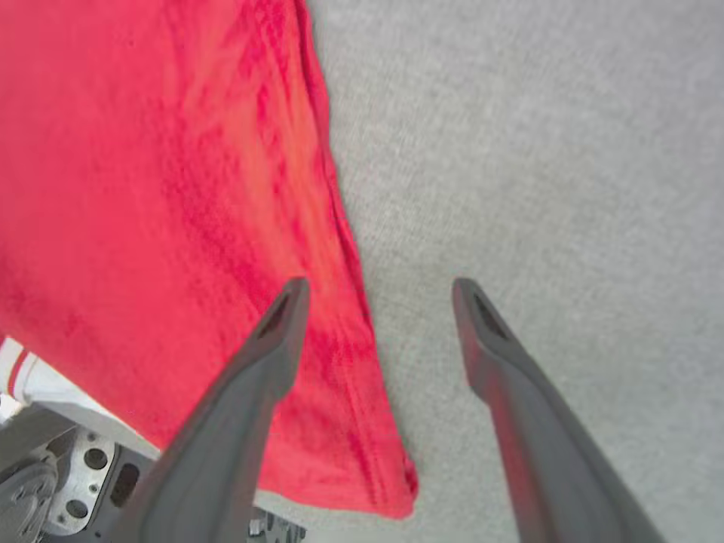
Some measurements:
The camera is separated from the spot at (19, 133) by 17 centimeters.
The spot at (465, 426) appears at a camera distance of 18 centimeters.
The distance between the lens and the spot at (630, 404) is 17 centimeters.
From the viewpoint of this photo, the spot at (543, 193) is 16 centimeters away.
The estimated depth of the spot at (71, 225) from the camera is 18 centimeters.
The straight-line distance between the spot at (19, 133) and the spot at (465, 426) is 26 centimeters.
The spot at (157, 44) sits 16 centimeters from the camera.
